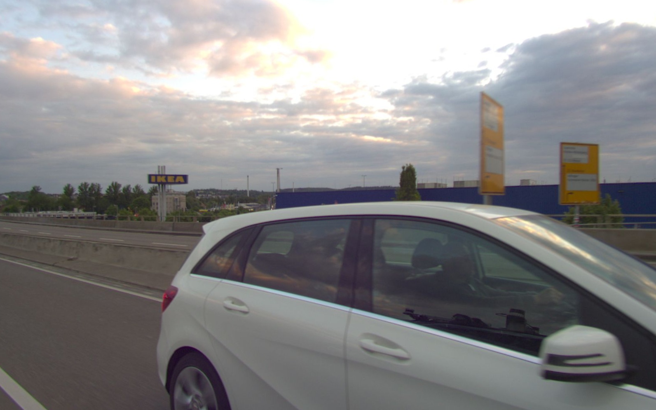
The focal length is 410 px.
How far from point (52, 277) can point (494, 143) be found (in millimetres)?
15052

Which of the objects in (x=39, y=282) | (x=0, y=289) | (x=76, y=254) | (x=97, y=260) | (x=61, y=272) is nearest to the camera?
(x=0, y=289)

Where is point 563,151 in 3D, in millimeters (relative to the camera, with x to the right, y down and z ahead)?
(13364, -2976, 24335)

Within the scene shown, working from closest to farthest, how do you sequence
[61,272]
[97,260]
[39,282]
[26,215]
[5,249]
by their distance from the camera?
[39,282], [61,272], [97,260], [5,249], [26,215]

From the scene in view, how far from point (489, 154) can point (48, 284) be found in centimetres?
1417

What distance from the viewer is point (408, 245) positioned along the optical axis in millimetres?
2441

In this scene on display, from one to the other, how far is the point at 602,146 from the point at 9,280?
28.4 metres

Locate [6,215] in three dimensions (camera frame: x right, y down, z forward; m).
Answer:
(-49.00, 1.58, 59.81)

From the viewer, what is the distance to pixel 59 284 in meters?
8.92

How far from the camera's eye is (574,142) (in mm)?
24612

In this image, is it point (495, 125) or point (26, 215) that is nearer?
point (495, 125)

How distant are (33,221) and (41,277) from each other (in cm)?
4806

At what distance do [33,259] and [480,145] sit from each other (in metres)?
15.8

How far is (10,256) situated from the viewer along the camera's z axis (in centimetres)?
1498

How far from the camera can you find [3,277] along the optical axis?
9641 millimetres

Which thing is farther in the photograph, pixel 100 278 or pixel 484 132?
pixel 484 132

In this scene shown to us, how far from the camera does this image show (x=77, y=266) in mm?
11154

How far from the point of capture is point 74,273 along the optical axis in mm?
10533

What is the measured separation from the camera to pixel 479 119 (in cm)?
1454

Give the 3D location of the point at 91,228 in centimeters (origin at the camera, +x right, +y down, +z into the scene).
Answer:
(-2074, 202, 3488)

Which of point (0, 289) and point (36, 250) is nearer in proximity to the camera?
point (0, 289)

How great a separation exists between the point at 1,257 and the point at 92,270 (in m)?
8.00

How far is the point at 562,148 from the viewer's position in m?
24.3
